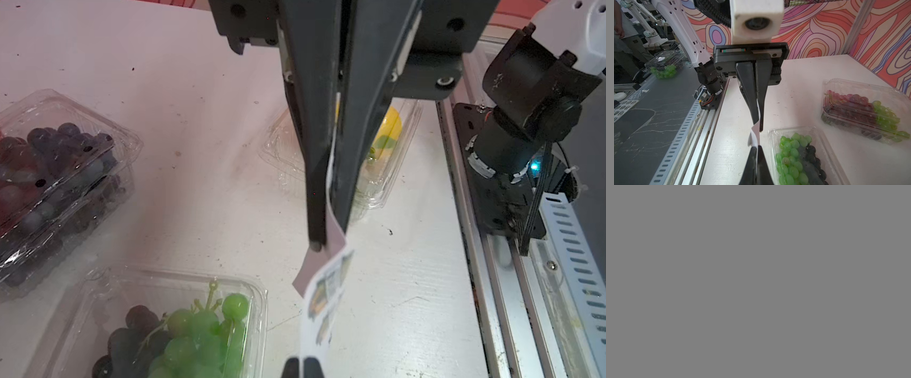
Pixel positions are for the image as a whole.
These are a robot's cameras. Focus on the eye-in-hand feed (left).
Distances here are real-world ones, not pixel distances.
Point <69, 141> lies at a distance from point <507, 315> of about 41.9 cm.
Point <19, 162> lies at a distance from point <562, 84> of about 47.5 cm.
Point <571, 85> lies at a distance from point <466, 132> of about 15.1 cm.
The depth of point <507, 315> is 32.8 cm.
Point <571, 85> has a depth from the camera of 31.7 cm.
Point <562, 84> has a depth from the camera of 31.5 cm.
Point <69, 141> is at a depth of 31.3 cm.
